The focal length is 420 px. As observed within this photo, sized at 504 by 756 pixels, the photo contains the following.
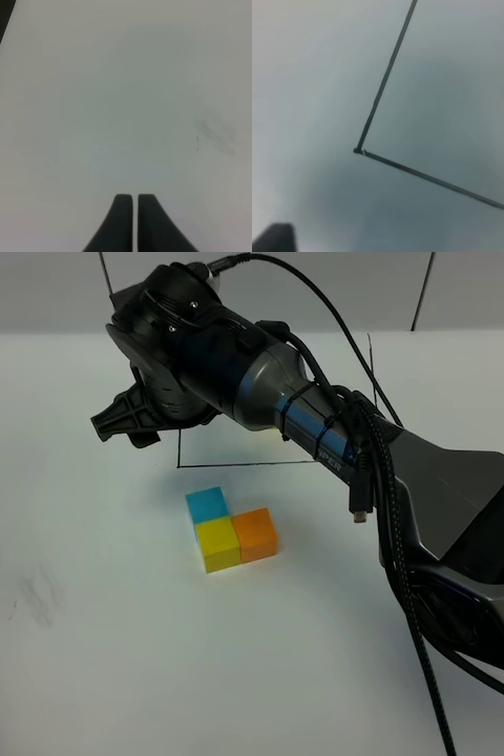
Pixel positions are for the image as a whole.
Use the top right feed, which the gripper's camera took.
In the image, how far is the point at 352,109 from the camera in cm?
22.7

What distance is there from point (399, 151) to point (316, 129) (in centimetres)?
4.6

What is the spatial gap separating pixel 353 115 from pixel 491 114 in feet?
0.25

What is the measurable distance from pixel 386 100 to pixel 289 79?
53mm

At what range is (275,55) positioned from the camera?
227 mm

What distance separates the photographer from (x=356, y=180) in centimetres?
22.6

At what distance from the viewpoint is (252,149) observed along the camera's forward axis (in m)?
0.22

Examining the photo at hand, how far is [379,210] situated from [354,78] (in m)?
0.07

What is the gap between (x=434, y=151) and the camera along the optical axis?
230 mm

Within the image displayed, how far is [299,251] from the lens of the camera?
0.730 ft

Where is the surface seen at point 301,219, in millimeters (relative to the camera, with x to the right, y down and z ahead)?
(-40, 49, 223)

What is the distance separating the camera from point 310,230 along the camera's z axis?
224 mm

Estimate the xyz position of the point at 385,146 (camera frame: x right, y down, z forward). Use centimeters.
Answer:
(0.4, 1.1, 22.7)

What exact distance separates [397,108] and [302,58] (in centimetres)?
5.7

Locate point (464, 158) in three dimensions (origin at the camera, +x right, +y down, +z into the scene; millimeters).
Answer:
(47, 18, 231)

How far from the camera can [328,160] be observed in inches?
8.88

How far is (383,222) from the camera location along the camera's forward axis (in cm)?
22.7

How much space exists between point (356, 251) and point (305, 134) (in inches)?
2.68
